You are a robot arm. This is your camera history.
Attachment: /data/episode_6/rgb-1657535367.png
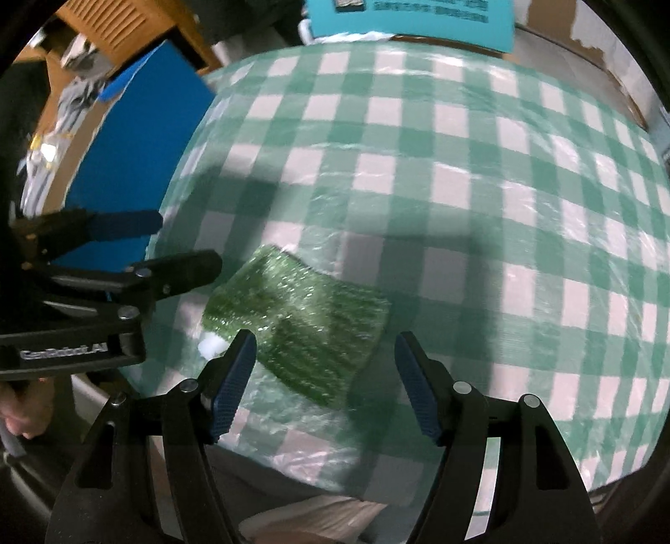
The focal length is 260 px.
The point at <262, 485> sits 23 centimeters from the camera.
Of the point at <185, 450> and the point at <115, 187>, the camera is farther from the point at <115, 187>.
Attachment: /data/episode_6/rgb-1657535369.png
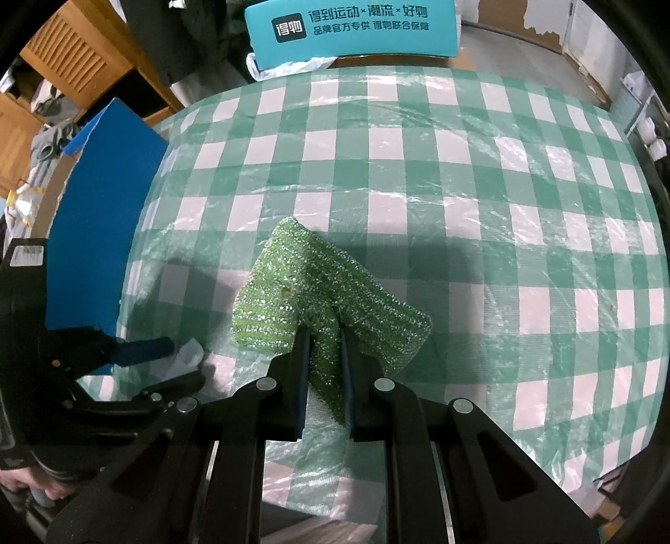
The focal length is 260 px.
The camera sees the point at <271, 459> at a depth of 14 centimeters.
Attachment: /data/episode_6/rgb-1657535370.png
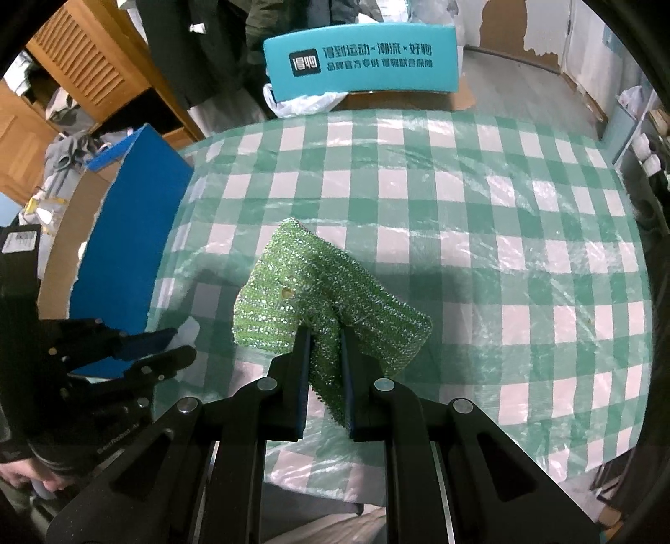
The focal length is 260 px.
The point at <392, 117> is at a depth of 26 centimeters.
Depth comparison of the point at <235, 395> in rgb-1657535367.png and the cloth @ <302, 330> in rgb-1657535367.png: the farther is the cloth @ <302, 330> in rgb-1657535367.png.
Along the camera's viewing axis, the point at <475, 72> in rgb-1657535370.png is 78 centimeters out.
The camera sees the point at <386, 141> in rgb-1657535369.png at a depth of 20 centimeters.
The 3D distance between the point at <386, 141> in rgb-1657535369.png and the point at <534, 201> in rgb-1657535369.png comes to 14 centimeters.
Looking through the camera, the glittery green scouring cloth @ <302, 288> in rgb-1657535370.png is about 13 centimeters away.
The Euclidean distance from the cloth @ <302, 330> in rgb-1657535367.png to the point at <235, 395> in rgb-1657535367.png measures 9 centimeters.
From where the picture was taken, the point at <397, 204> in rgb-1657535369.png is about 19 centimeters away.
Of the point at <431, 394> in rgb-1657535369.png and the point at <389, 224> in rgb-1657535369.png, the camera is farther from the point at <389, 224> in rgb-1657535369.png.
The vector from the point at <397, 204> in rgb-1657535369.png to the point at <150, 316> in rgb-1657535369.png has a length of 24 centimeters.
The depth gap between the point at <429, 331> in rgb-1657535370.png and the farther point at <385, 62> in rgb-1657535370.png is 20 centimeters.
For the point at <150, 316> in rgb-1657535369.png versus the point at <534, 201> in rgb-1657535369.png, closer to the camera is the point at <534, 201> in rgb-1657535369.png.
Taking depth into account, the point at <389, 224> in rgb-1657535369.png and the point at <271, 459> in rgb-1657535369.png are 19 centimeters apart.
